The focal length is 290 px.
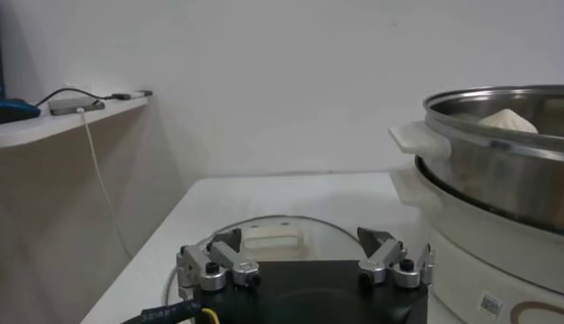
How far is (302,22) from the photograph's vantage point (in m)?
0.598

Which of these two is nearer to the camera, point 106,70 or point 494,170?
point 494,170

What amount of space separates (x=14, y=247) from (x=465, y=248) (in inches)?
45.43

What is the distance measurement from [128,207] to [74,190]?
5.94 inches

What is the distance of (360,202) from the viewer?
56.7cm

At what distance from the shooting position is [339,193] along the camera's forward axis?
608mm

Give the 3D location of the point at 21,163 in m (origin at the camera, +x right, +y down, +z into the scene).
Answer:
(-0.682, 0.004, 0.768)

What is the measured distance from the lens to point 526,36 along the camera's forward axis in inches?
22.32

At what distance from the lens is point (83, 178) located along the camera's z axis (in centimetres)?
77.1

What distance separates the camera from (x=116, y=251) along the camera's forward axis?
33.44 inches

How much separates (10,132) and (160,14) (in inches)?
14.42

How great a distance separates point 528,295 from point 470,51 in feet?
1.693

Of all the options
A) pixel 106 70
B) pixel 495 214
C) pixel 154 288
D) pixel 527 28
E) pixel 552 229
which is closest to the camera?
pixel 552 229

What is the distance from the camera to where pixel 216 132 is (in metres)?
0.699

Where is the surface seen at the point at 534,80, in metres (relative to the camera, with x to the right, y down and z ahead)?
(0.521, -0.168, 0.594)

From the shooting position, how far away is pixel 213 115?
0.685 metres

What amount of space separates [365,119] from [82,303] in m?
1.034

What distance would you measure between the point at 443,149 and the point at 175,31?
0.584 metres

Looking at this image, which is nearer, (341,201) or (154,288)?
(154,288)

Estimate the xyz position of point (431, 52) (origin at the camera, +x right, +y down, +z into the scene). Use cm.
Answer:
(30.8, -22.4, 59.5)

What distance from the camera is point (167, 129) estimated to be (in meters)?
0.706

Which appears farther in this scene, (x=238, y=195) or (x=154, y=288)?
(x=238, y=195)

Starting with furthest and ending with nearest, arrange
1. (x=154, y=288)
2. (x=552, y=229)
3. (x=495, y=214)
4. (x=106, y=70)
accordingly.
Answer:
1. (x=106, y=70)
2. (x=154, y=288)
3. (x=495, y=214)
4. (x=552, y=229)
